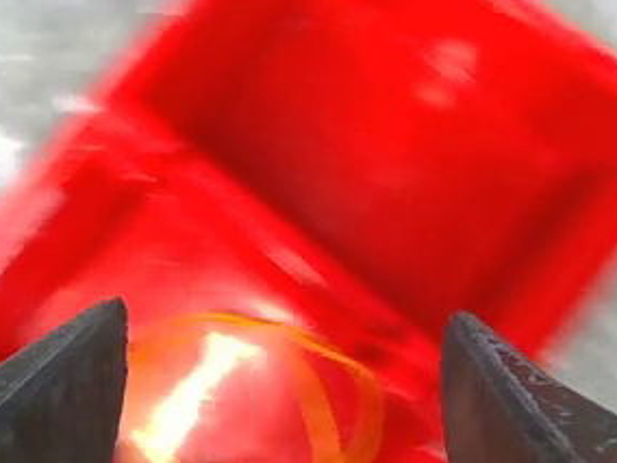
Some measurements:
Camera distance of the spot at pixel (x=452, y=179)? 350 millimetres.
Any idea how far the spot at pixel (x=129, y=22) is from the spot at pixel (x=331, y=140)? 100 millimetres.
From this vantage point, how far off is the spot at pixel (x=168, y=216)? 348 millimetres.
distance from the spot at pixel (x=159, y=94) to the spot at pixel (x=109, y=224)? 68 millimetres.
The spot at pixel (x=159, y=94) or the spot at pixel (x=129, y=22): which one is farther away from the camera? The spot at pixel (x=129, y=22).
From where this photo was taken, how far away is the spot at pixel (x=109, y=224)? 337 millimetres.
